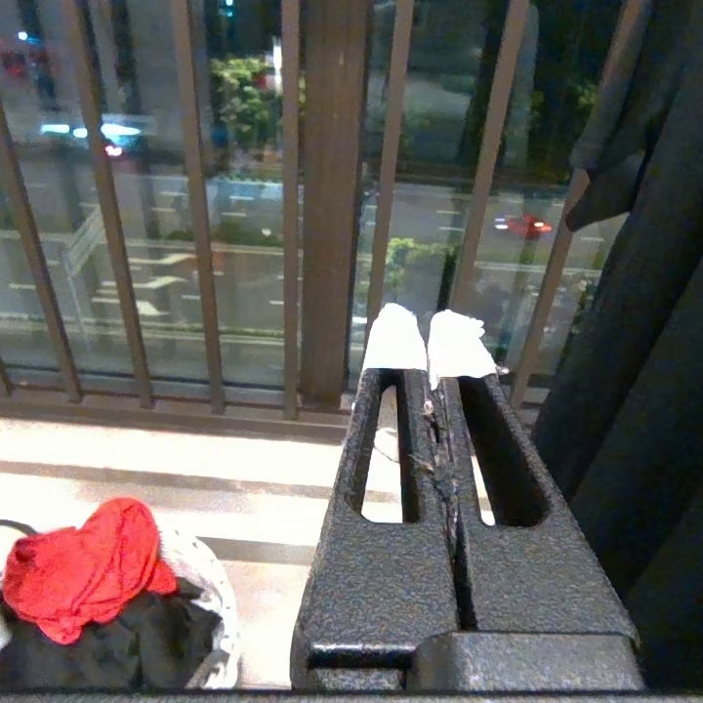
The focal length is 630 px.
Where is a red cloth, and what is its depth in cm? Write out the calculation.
Location: (78, 572)
Endpoints: (65, 528), (106, 621)
Apparent size = √((106 - 65)² + (621 - 528)²) = 102 px
True size ≈ 14.0 cm
Distance from the camera = focal length × true size / apparent size = 630 × 14.0 / 102 = 86.5 cm
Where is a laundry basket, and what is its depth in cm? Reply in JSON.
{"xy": [186, 555], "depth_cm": 90.0}
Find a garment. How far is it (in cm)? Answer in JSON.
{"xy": [139, 652], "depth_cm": 79.7}
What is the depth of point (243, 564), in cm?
120.8
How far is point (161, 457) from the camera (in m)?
1.120
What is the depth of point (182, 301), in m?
1.071
